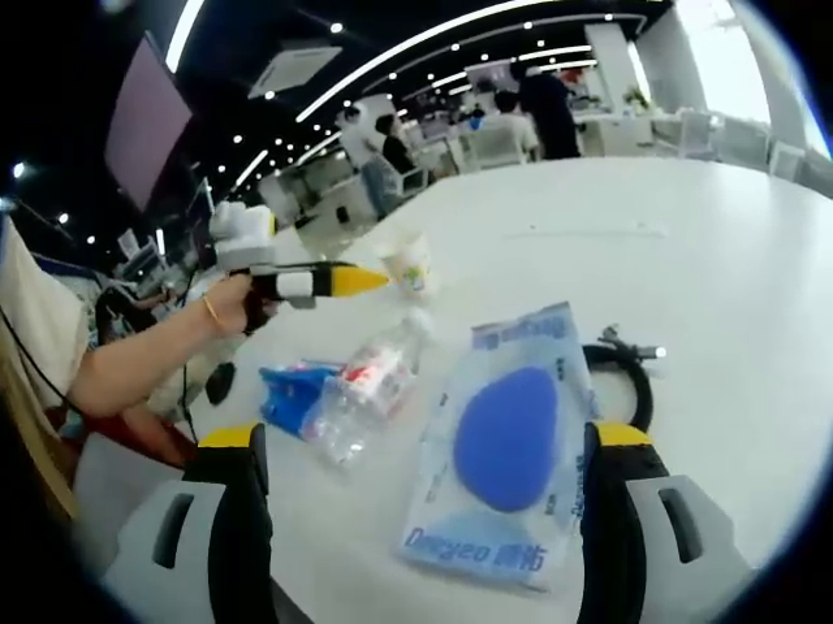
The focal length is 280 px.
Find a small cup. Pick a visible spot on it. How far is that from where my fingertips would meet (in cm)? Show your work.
Where the fingertips would meet: pixel (445, 419), depth ≈ 12.8 cm
Small cup: pixel (406, 259), depth ≈ 35.8 cm
Forward = object depth - fingertip depth = 35.8 - 12.8 = 23.0 cm
Right of the fingertips ≈ -3.2 cm
Down from the fingertips ≈ -11.8 cm
Total distance = sqrt(forward^2 + right^2 + down^2) = sqrt(23.0^2 + (-3.2)^2 + (-11.8)^2) = 26.0 cm
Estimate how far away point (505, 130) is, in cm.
194.1
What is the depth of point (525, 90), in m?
1.762
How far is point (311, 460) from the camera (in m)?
0.231
